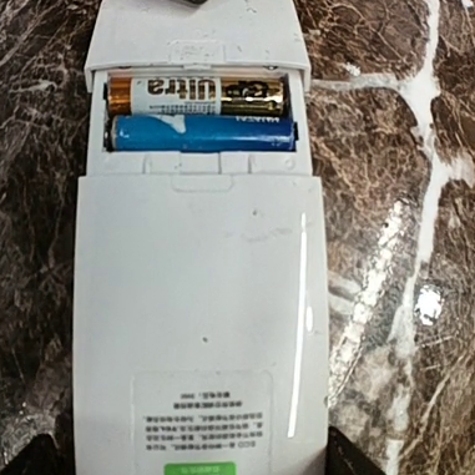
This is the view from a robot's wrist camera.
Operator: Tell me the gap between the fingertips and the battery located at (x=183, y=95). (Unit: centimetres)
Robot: approximately 8.5 cm
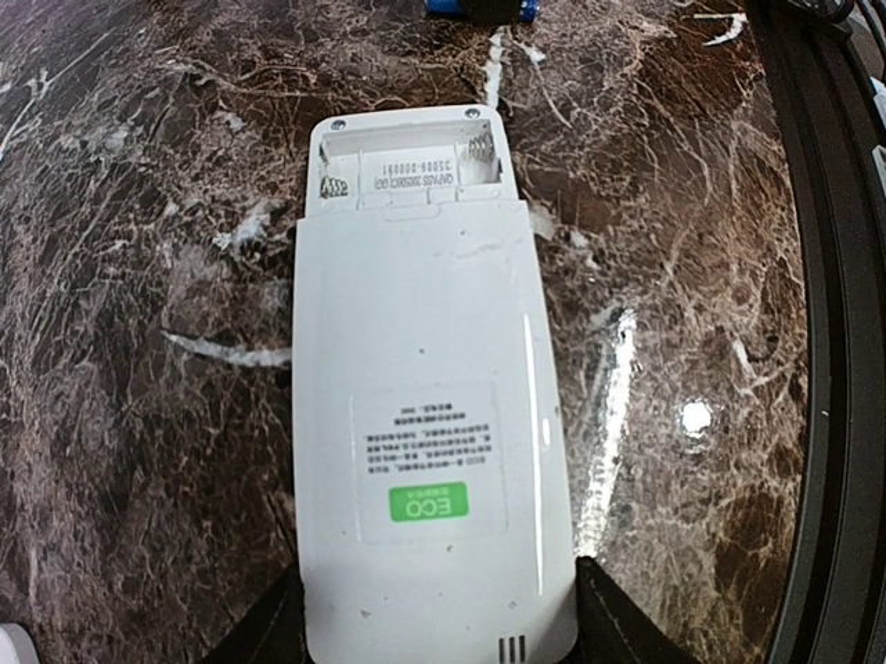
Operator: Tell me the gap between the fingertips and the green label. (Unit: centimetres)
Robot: approximately 2.4 cm
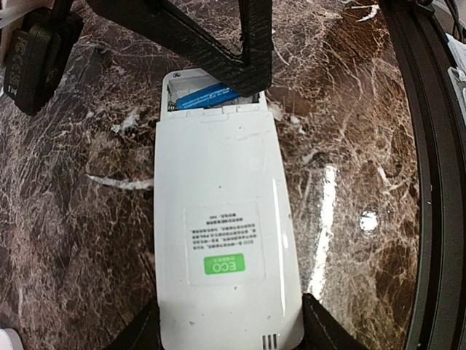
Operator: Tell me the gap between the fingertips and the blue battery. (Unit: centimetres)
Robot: approximately 9.5 cm
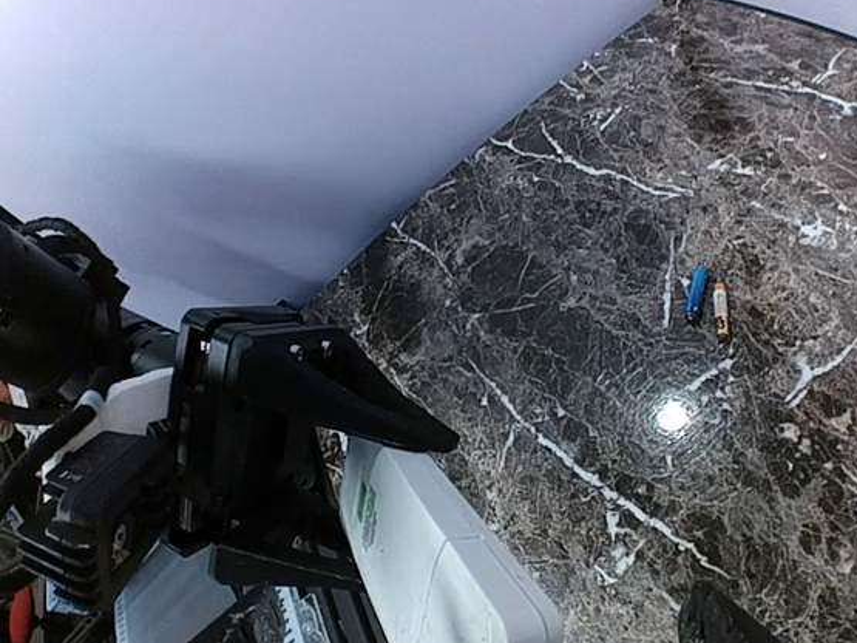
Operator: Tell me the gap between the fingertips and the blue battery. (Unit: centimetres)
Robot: approximately 33.3 cm
